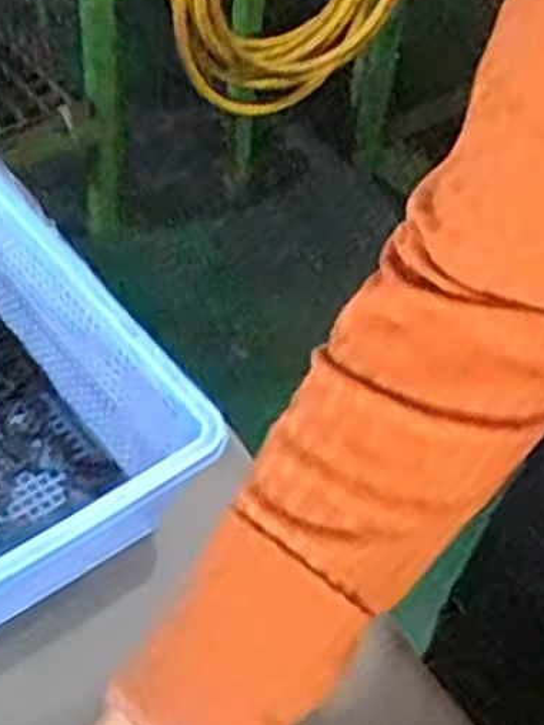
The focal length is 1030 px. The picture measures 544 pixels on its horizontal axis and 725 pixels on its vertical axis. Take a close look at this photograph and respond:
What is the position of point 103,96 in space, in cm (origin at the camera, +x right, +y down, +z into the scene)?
(-24.8, -39.1, 151.0)

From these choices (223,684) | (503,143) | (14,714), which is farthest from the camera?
(14,714)

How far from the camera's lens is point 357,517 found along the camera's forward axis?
36.6 cm

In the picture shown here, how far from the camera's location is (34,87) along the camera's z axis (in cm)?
147.3

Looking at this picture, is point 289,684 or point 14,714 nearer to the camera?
point 289,684

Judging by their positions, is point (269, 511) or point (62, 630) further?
point (62, 630)

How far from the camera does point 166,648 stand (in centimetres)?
36.3

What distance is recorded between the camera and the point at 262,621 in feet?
1.193

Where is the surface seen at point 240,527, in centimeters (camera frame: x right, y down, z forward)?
(-1.1, 6.0, 37.1)

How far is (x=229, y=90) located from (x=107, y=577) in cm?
112.8

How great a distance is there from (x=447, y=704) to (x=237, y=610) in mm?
231

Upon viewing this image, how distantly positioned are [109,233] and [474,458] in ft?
4.343

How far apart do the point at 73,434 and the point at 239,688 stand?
313 millimetres

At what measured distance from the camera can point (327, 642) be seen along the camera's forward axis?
37.3 cm

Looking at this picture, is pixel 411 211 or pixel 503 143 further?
pixel 411 211

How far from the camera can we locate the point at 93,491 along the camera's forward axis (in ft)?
2.036

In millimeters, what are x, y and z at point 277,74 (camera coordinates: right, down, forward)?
(8, -445, 1604)

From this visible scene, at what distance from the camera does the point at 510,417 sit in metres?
0.375

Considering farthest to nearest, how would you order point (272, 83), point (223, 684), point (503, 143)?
point (272, 83)
point (223, 684)
point (503, 143)

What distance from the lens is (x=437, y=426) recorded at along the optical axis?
36.7 centimetres

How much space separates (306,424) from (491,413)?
66 mm

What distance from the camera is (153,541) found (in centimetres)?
59.8

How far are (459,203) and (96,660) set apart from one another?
1.121ft
